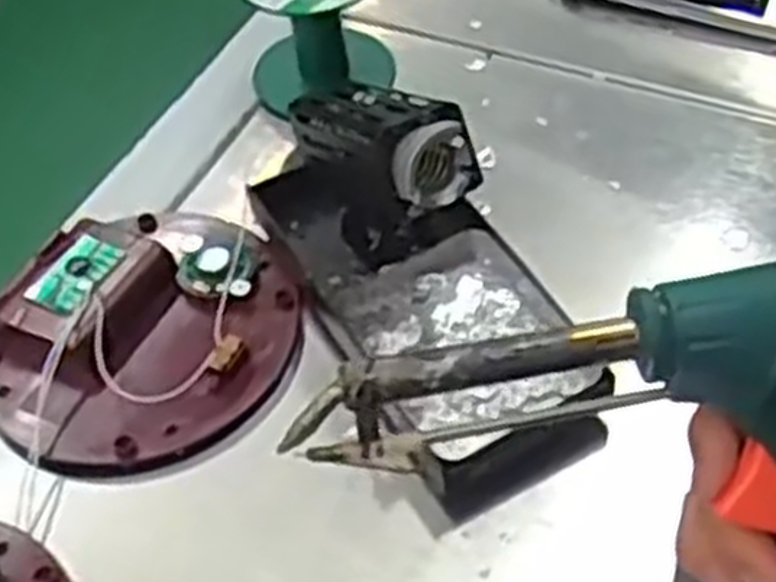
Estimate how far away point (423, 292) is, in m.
0.40
